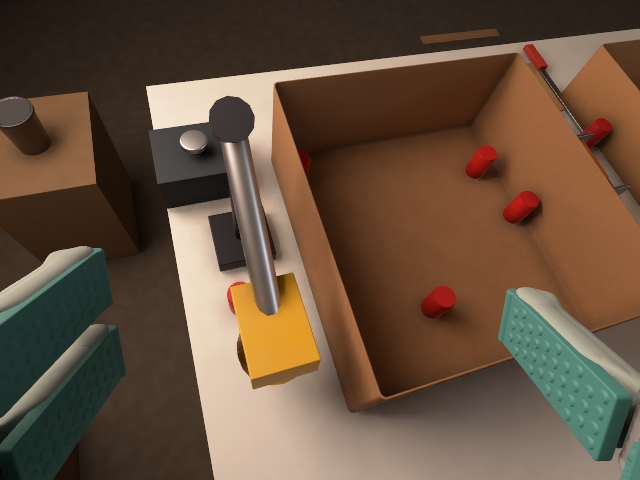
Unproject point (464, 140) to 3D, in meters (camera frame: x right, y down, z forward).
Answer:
(0.355, -0.244, 1.022)

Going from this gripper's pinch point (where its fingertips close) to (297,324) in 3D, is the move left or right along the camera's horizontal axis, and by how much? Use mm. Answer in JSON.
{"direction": "left", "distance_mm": 27}

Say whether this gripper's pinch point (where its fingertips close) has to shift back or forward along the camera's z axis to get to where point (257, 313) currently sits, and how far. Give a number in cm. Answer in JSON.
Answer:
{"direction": "forward", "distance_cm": 41.9}

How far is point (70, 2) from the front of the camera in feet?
6.954

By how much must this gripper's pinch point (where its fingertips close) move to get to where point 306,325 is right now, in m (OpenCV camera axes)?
(-0.015, 0.089, 0.416)

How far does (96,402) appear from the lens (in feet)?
0.389

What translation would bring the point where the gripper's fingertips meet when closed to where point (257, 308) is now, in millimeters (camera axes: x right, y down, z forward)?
(-80, 68, 423)

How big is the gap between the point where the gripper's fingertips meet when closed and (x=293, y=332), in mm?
422

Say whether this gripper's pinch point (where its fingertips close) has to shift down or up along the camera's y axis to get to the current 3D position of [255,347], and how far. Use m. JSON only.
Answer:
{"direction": "down", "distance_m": 0.113}

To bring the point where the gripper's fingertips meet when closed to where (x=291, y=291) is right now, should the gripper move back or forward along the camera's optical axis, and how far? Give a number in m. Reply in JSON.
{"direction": "forward", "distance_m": 0.441}

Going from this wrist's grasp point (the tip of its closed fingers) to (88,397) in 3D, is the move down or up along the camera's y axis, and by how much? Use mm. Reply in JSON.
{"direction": "down", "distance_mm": 20}

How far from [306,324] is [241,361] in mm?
127

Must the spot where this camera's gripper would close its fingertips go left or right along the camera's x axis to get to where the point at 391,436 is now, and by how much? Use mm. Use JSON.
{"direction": "right", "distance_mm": 124}

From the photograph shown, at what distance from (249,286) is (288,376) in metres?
0.130

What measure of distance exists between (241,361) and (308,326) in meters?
0.128

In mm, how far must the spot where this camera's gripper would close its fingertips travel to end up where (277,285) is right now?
435

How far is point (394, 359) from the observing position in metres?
0.760

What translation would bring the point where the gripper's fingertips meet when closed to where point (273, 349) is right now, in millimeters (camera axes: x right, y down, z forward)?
(-56, 115, 395)

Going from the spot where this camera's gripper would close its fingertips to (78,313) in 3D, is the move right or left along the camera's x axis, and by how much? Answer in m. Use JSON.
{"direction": "left", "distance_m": 0.060}

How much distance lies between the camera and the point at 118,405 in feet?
4.374
